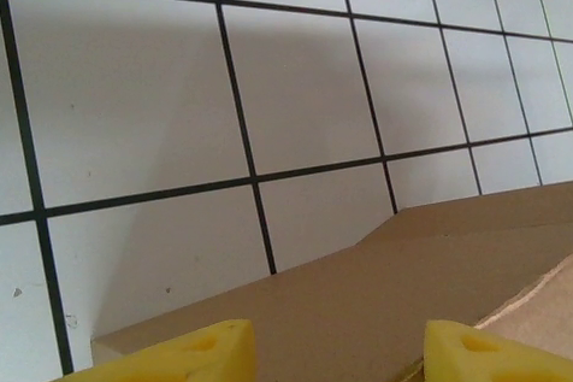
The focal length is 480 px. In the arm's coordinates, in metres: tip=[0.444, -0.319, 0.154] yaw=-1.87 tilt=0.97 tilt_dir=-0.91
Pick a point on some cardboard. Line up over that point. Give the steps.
Cardboard: at (533, 265)
Going straight down, the gripper lands at: (119, 323)
Error right in the image ~ 0.076 m
Error up in the image ~ 0.019 m
Image right, in the arm's axes = (cos(yaw), sin(yaw)) = (cos(-1.87), sin(-1.87)) = (-0.295, -0.956)
Image up, in the arm's axes = (-sin(yaw), cos(yaw)) = (0.956, -0.295)
Move = error right * image right + error up * image up = 0.076 * (-0.295, -0.956) + 0.019 * (0.956, -0.295) = (-0.004, -0.078) m
New position = tip + move = (0.444, -0.319) + (-0.004, -0.078) = (0.440, -0.397) m
Distance to move = sqrt((-0.004)**2 + (-0.078)**2) = 0.078 m
Lined up to begin with (within 0.02 m)? 0.078 >= 0.02, so no
